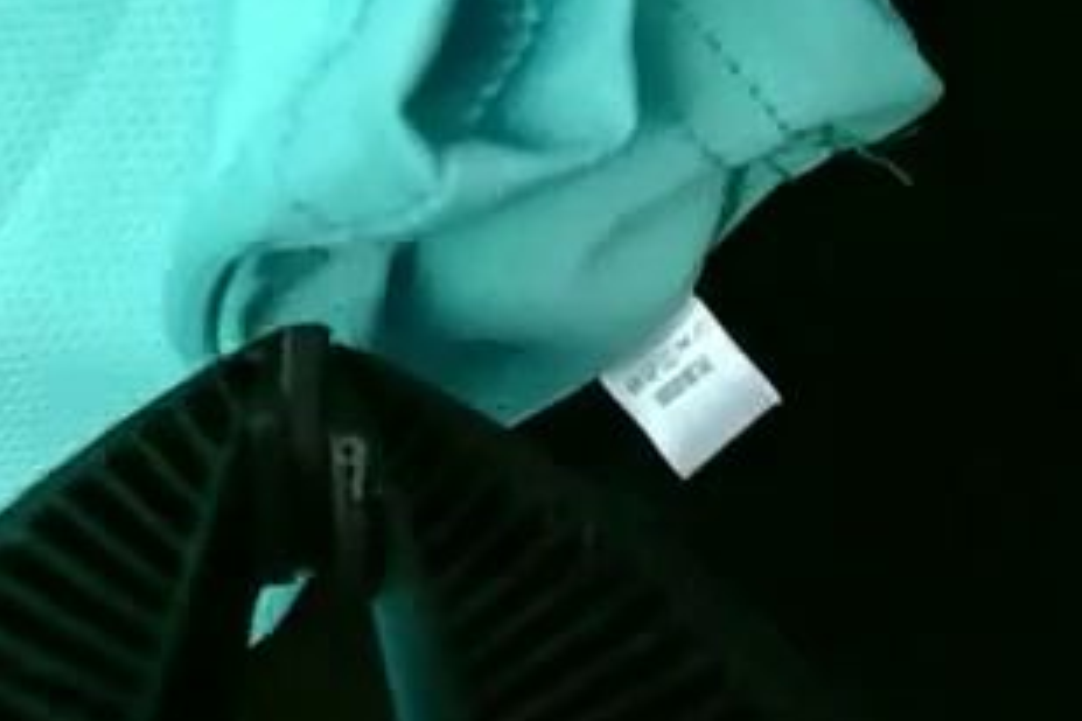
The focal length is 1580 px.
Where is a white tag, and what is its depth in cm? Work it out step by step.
Location: (691, 383)
Edges: (642, 429), (741, 346)
Size in pixels = √((741 - 642)² + (429 - 346)²) = 129 px
Actual size ≈ 1.5 cm
Depth = focal length · actual size / size in pixels = 1580 · 1.5 / 129 = 18.4 cm
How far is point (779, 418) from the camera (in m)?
0.182
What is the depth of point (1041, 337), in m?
0.177
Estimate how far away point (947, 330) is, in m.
0.178
